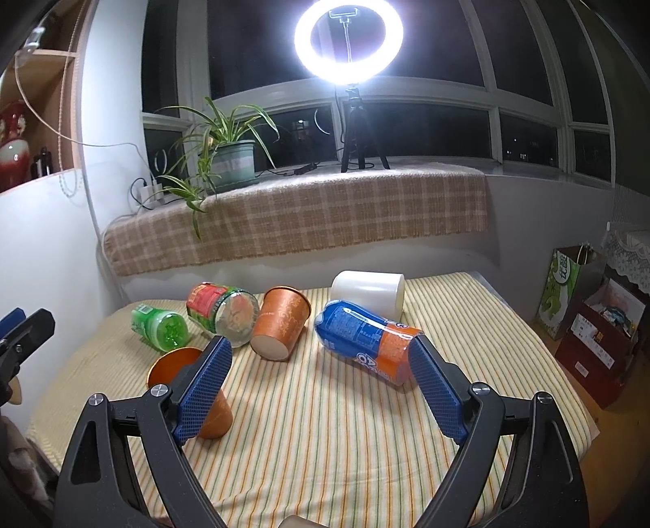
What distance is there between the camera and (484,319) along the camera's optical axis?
30.6 centimetres

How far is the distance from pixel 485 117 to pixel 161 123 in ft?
5.154

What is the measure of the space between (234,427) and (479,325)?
1.111 ft

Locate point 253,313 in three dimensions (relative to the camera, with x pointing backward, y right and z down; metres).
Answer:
(-0.338, -0.093, 0.061)

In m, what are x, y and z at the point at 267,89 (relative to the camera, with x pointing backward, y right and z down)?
(-0.919, -0.242, -0.837)

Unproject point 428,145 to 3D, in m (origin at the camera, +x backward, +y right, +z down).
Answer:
(-1.059, 0.545, -0.624)

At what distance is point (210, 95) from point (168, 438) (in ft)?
4.473

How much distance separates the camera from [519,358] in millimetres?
222

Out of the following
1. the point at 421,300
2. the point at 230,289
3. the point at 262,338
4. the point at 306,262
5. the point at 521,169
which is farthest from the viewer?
the point at 521,169

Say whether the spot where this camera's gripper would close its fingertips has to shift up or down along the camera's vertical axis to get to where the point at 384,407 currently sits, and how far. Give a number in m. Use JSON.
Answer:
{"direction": "down", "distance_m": 0.103}

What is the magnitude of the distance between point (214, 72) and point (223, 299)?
4.096ft

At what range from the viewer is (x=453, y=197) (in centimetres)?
42.1

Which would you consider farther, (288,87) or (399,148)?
(399,148)

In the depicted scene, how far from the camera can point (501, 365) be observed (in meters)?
0.225

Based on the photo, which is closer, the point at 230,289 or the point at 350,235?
the point at 230,289

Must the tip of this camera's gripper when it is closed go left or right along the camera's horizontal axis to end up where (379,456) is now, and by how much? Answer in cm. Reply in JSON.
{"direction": "right", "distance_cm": 5.1}

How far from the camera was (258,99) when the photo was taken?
3.084 ft

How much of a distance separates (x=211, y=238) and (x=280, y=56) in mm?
1037

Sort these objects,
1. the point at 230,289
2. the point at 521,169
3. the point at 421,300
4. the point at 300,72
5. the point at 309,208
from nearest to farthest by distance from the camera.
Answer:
the point at 230,289, the point at 421,300, the point at 309,208, the point at 300,72, the point at 521,169

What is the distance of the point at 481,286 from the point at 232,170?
578 millimetres

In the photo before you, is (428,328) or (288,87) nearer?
(428,328)

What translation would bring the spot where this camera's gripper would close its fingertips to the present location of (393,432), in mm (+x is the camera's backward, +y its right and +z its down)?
(-61, 67, 116)

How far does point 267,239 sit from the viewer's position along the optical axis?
0.468 m

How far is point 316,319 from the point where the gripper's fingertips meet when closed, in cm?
16.7

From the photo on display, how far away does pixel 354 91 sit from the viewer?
44.1 cm

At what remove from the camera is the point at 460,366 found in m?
0.243

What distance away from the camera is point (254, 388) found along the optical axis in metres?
0.263
